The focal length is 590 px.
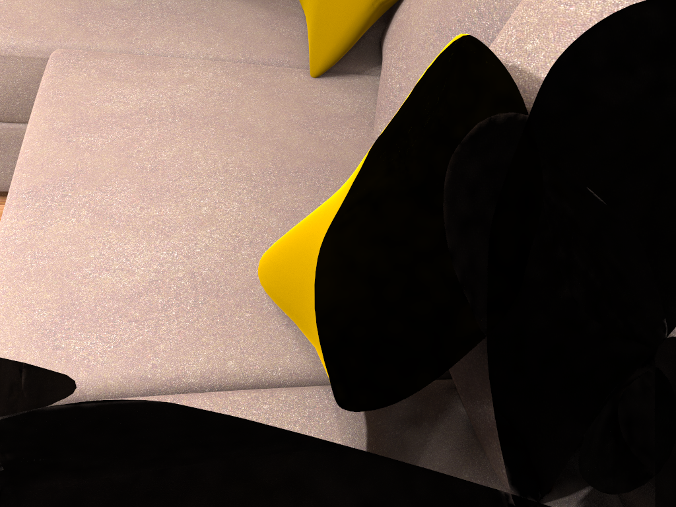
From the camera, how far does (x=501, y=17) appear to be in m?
1.24

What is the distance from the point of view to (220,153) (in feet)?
4.06

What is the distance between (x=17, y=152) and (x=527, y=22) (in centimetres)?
143

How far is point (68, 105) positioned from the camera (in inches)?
51.1

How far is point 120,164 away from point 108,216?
0.15m

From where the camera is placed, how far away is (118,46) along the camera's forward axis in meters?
1.52

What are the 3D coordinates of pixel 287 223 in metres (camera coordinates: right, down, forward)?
(-0.10, -0.06, 1.14)

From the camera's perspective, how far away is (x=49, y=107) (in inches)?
50.7

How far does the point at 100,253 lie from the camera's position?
3.33ft

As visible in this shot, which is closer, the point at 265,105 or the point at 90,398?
the point at 90,398

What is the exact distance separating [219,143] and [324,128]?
0.27 m

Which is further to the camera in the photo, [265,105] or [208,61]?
[208,61]

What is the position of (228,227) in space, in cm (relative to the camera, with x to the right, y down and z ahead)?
(-21, -5, 110)

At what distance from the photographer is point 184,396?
2.90 ft

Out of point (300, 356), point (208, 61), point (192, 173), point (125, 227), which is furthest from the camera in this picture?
point (208, 61)

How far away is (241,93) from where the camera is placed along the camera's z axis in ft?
4.73

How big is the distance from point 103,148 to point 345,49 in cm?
70

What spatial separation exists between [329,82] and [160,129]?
530mm

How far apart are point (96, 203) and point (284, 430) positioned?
545mm

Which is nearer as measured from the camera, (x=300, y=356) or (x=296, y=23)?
(x=300, y=356)

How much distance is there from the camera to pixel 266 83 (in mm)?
1510

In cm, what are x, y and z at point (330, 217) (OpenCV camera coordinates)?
(-1, -5, 88)

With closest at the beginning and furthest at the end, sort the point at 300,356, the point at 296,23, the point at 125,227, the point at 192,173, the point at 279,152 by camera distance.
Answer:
the point at 300,356 < the point at 125,227 < the point at 192,173 < the point at 279,152 < the point at 296,23
